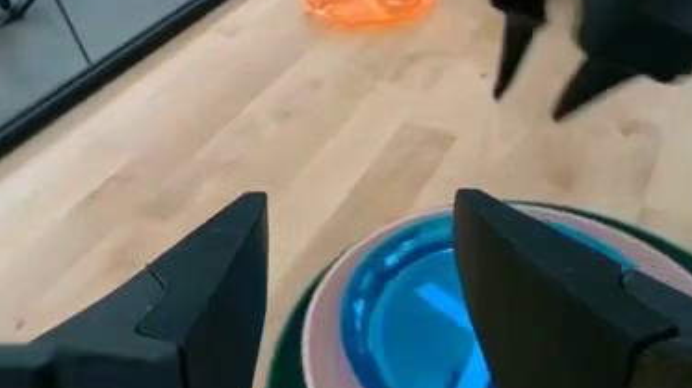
In the camera picture, the vertical way to aim at the blue plate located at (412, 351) is down.
Along where the gripper points, the separation between its tips and the blue plate is 14.1 cm.
To line up with the blue plate, the gripper must shift right.
